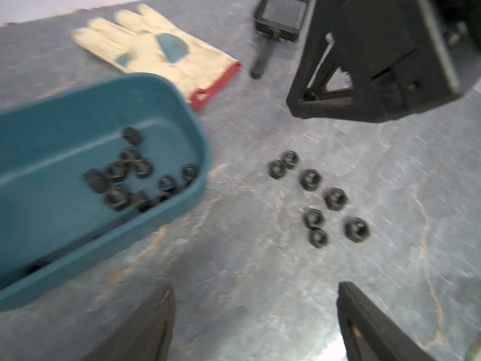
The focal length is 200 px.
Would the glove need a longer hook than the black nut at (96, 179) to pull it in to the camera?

Yes

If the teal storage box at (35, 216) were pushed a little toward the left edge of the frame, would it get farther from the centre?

Yes

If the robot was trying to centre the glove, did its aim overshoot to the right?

Yes

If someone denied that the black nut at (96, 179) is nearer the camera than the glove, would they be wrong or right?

Wrong

